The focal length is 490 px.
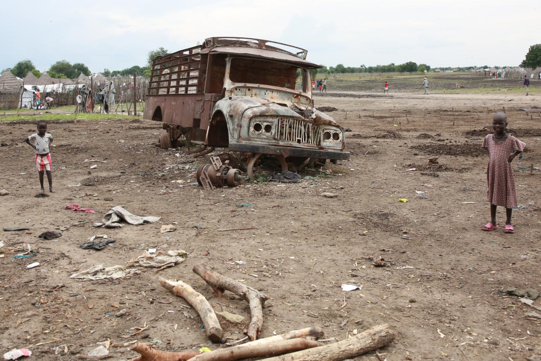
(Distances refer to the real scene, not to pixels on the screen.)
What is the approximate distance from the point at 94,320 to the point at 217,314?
2.84 feet

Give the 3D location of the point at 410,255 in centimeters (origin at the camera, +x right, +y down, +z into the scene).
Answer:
(140, 75, 495)

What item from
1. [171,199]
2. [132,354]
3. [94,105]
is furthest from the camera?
[94,105]

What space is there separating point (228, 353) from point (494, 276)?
2714 mm

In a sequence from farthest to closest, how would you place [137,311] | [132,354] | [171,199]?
[171,199], [137,311], [132,354]

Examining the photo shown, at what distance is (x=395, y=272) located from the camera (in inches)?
178

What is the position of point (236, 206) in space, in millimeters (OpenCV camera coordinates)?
(-468, 350, 6730)

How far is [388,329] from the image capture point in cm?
328

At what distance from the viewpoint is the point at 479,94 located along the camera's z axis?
106 ft

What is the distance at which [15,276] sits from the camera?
427 cm

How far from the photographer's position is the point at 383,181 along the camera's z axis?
27.9 ft

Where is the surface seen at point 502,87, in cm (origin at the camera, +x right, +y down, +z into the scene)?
(1707, -681, 3625)

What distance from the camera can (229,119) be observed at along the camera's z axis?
8055mm

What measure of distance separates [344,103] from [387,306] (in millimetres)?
25258

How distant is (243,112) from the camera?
777cm

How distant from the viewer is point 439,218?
6.25 m

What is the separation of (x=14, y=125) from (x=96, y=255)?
54.7 ft

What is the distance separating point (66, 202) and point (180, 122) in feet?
13.3

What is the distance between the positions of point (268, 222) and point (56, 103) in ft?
97.3

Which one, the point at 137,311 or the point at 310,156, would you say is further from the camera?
the point at 310,156

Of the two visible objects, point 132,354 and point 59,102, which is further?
point 59,102

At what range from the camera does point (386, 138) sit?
46.6 ft

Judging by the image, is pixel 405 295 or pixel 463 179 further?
pixel 463 179
